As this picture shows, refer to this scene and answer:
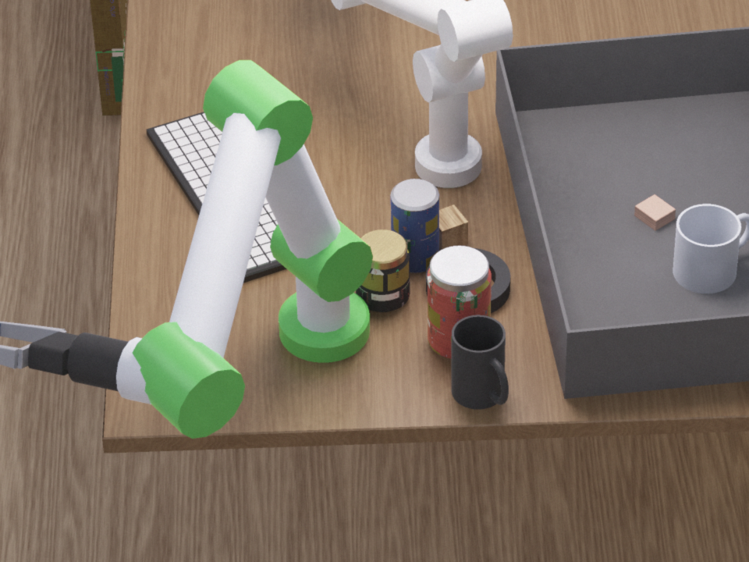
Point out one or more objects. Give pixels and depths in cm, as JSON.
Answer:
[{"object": "jar", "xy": [456, 293], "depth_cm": 354.0}, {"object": "mug", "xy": [708, 247], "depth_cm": 364.9}]

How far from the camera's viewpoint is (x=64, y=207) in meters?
4.833

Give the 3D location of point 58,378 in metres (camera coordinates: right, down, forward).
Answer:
(-0.525, 0.163, 4.513)

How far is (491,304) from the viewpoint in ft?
12.065

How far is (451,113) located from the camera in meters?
3.810

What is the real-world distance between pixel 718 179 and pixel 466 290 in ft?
1.749

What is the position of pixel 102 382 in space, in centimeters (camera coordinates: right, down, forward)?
(-31.1, 11.6, 310.2)

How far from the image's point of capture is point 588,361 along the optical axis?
3525mm

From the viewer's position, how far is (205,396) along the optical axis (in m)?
3.040

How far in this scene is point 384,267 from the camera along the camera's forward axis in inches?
143.05

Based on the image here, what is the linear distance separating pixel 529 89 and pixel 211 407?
1092mm

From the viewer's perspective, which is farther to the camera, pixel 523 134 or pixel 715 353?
pixel 523 134

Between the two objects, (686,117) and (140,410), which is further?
(686,117)

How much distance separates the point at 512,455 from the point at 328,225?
3.235 ft

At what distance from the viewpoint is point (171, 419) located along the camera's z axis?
305.1 centimetres

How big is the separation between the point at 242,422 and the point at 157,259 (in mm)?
344

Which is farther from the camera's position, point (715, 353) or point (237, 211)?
point (715, 353)

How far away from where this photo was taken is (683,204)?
3.842 m
